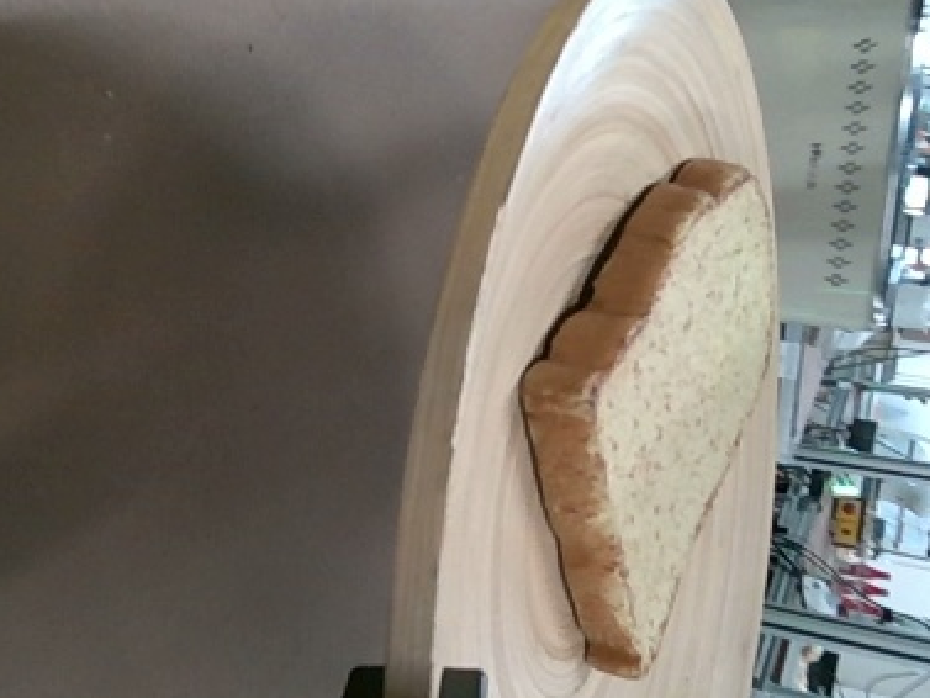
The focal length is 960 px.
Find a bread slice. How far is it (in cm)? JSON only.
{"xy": [640, 400], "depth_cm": 24.5}
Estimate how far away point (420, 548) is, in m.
0.136
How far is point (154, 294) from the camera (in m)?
0.272
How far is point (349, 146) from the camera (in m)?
0.352
